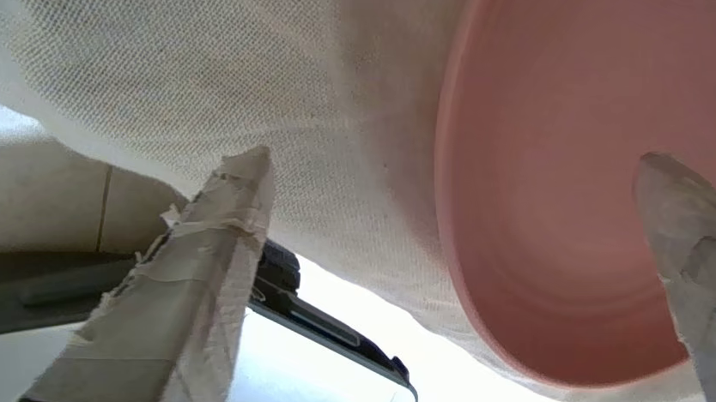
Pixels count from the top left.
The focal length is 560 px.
(1) which of the plate at (x=676, y=99) and the surface at (x=362, y=361) does the camera see from farther away
Options: the surface at (x=362, y=361) | the plate at (x=676, y=99)
Solution: the surface at (x=362, y=361)
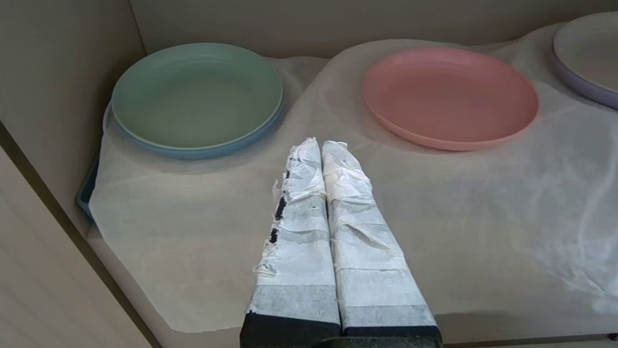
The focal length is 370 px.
(2) which of the surface at (x=314, y=39) and the surface at (x=133, y=332) does the camera see from farther away
Options: the surface at (x=133, y=332) | the surface at (x=314, y=39)
Solution: the surface at (x=314, y=39)
